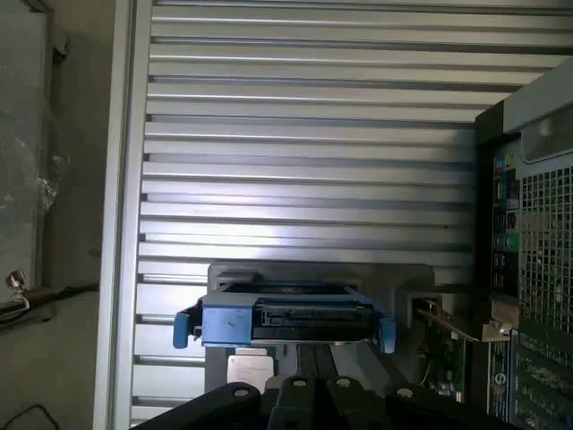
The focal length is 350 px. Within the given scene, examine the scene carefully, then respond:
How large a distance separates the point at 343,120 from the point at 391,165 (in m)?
0.07

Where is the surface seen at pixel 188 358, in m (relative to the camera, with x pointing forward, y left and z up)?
(0.342, 0.095, -0.136)

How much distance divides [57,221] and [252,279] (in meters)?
1.18

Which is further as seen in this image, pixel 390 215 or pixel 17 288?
pixel 17 288

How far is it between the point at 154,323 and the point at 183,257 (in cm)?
7.1

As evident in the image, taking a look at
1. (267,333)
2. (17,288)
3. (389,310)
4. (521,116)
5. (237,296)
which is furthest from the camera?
(17,288)

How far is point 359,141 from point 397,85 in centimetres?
6.8

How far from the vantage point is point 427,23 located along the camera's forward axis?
1.150 feet

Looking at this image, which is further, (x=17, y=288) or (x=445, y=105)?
(x=17, y=288)

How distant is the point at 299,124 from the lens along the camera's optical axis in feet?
1.14

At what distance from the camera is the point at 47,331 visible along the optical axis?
119.6 cm

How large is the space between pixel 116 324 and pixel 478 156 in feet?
1.27

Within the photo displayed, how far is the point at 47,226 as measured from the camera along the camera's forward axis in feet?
4.00

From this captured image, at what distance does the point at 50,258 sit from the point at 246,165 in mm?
1177

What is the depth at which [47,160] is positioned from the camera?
1.09 meters

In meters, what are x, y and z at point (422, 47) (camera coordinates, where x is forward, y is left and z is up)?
(0.349, -0.136, 0.171)

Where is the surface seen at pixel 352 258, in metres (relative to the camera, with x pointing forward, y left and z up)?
(0.340, -0.064, -0.038)

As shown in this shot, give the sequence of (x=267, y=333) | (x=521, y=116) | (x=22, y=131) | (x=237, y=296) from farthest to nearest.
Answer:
1. (x=22, y=131)
2. (x=521, y=116)
3. (x=237, y=296)
4. (x=267, y=333)

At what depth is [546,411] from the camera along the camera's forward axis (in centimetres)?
26.6

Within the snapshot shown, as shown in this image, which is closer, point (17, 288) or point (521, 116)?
point (521, 116)

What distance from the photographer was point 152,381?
340 mm

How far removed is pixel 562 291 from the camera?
0.24m

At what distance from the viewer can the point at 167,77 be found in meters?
0.36
